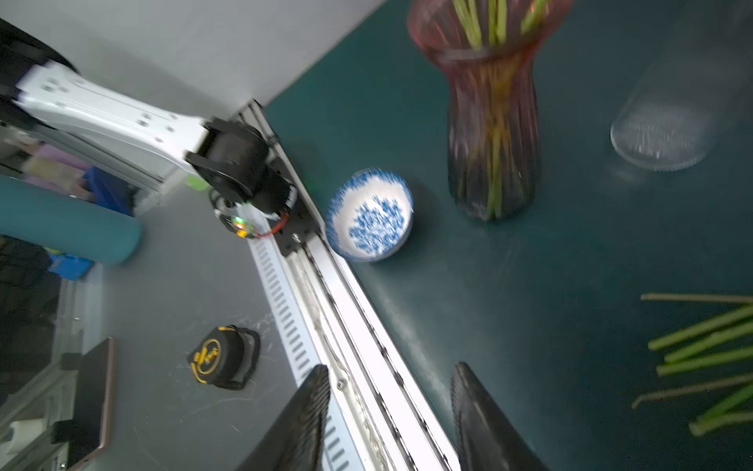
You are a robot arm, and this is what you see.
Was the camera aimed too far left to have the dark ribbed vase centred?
yes
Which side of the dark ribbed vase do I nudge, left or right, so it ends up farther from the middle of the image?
left
